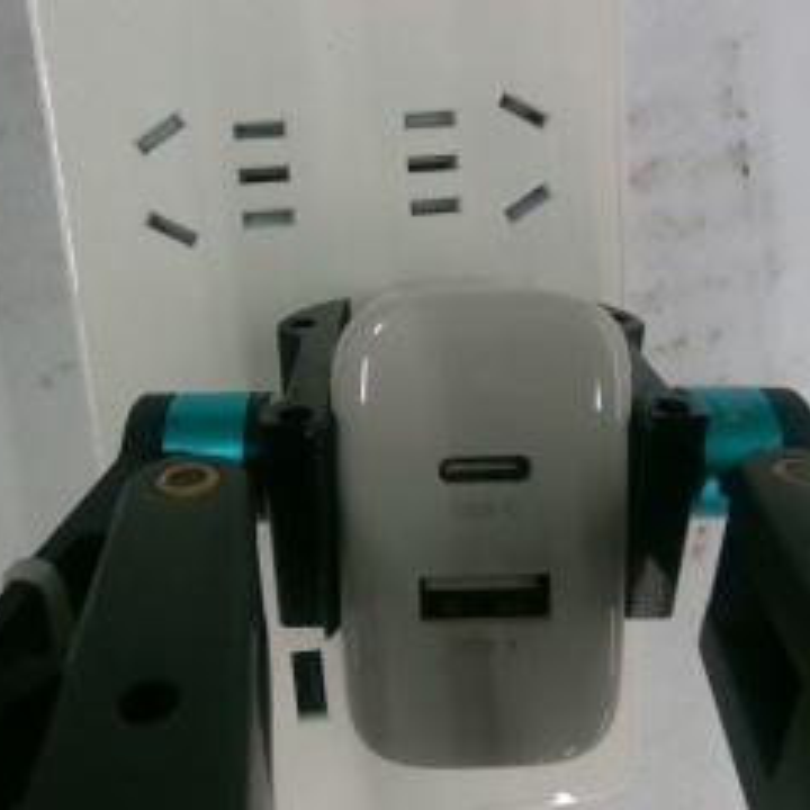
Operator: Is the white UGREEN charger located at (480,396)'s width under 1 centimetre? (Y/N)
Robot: N
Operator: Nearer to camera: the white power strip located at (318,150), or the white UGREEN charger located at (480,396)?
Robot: the white UGREEN charger
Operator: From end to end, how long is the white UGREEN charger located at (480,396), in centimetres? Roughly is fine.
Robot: about 6 centimetres
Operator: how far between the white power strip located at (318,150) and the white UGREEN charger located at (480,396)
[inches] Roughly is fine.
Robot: about 2 inches
